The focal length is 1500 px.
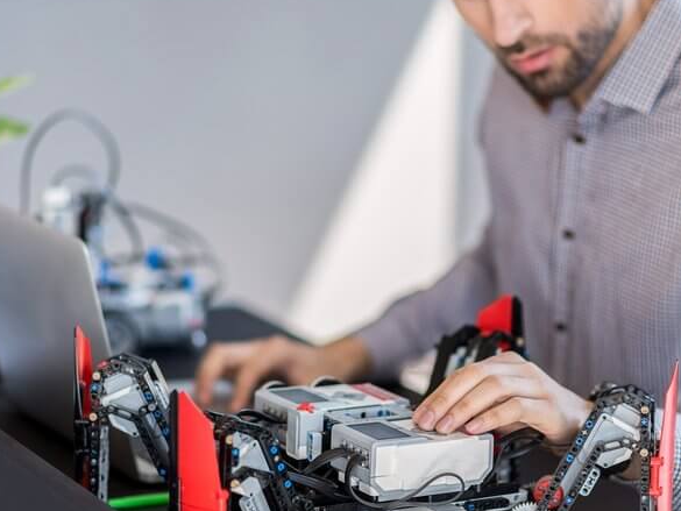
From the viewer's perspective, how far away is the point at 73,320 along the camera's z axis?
4.66ft

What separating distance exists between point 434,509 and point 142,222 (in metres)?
2.35

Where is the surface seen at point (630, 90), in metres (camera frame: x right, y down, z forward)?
(0.32, -0.18, 1.69)

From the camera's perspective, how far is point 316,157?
354cm

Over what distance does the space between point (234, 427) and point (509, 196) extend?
966mm

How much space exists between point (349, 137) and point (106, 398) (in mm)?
2406

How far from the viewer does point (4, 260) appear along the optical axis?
62.1 inches

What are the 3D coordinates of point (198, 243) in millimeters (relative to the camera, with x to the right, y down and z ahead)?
(-321, -26, 3406)

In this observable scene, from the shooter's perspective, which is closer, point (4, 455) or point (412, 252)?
point (4, 455)

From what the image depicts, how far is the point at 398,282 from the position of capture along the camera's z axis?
12.2 feet

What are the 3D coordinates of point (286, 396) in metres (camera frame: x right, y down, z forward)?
(-0.04, 0.11, 1.21)

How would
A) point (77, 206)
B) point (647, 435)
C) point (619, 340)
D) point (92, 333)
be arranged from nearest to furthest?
point (647, 435) → point (92, 333) → point (619, 340) → point (77, 206)

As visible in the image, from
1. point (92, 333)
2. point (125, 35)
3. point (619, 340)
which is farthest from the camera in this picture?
point (125, 35)

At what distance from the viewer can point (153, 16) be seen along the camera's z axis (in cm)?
331

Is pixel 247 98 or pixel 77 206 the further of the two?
pixel 247 98

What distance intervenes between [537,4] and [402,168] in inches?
82.3

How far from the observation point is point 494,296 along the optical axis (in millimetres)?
2012

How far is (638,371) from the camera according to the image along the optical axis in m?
1.71

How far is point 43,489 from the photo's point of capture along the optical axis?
1142mm

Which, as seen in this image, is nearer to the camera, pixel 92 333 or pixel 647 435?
pixel 647 435

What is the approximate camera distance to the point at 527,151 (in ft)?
6.27

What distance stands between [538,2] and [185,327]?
0.73 m

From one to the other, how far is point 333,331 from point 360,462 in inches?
101
